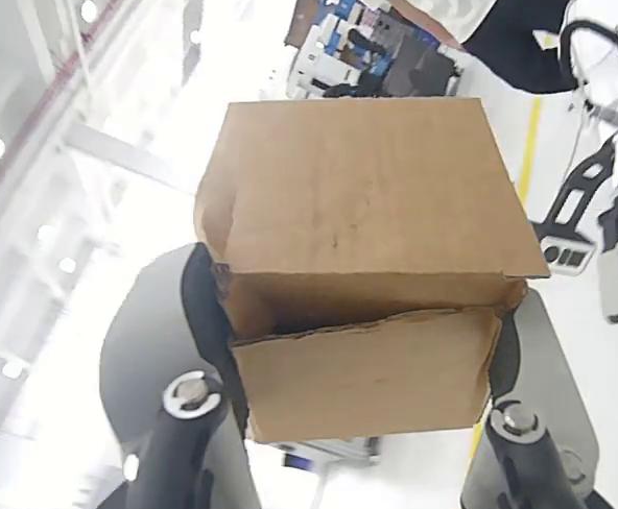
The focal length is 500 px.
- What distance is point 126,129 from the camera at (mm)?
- approx. 6354 millimetres
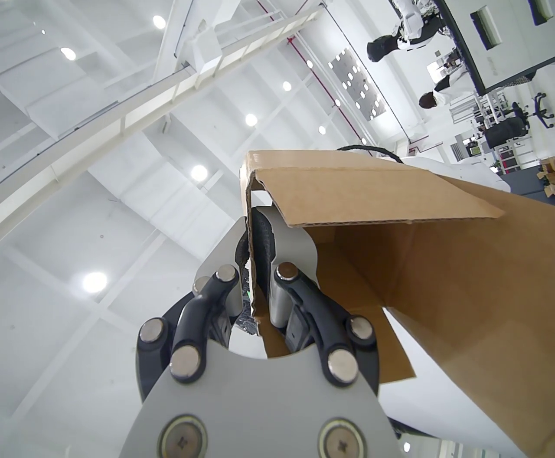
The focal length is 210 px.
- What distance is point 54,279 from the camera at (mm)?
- approx. 2577 millimetres
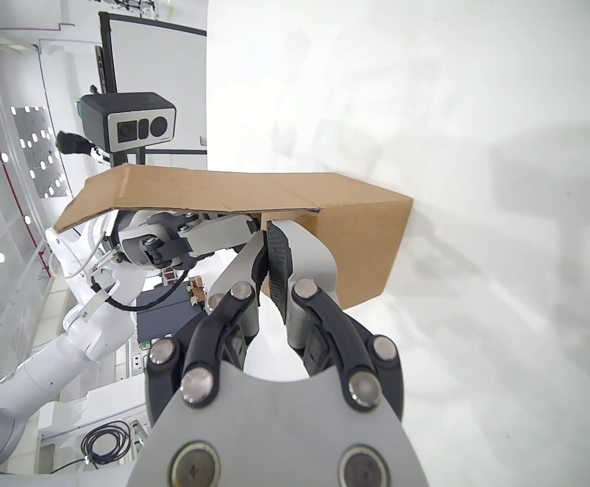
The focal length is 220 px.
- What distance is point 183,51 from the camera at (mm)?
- approx. 626 millimetres
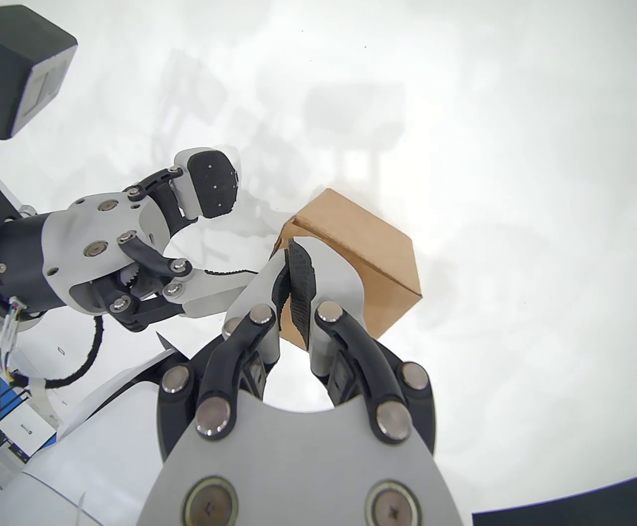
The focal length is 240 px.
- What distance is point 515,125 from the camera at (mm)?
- approx. 138 millimetres
